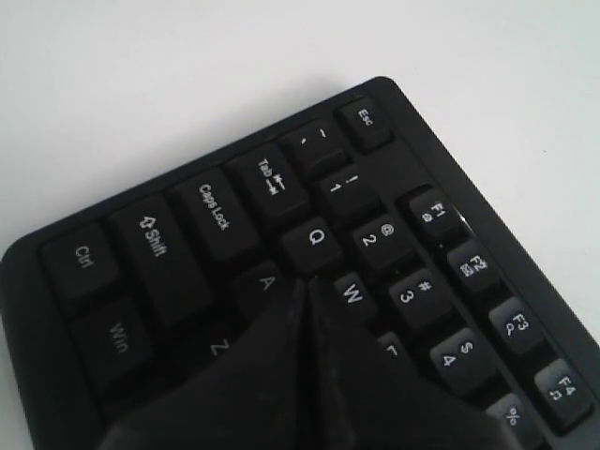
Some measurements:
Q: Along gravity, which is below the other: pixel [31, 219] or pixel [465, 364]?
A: pixel [31, 219]
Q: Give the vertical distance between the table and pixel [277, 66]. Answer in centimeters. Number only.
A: 0.0
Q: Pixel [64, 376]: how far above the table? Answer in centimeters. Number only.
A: 1.6
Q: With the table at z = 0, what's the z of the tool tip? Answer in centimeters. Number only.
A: 2.5
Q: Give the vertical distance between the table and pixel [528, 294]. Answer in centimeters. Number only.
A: 2.3
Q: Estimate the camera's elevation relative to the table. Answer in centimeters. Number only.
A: 14.8
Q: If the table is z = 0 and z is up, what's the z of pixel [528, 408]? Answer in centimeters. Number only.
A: 2.3
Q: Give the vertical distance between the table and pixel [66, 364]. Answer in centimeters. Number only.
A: 1.6
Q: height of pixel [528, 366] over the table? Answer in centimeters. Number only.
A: 2.4
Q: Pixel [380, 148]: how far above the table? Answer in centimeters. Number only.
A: 2.1
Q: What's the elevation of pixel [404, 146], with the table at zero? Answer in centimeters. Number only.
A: 2.1
